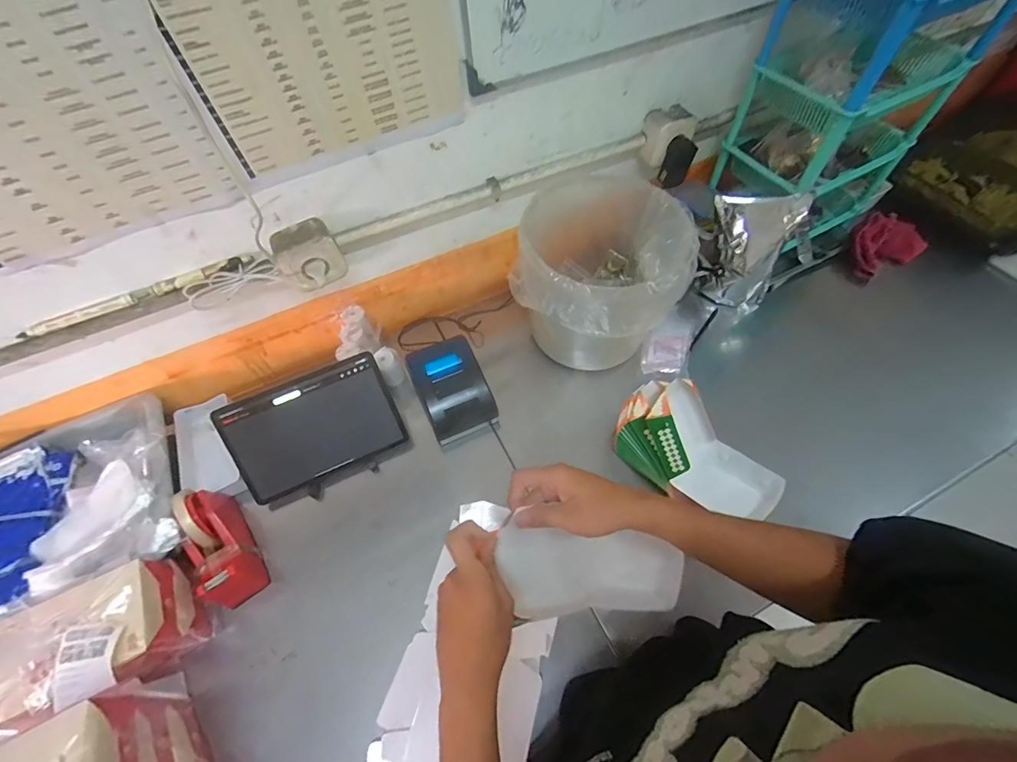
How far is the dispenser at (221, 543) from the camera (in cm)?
63.0
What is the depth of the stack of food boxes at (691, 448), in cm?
64.7
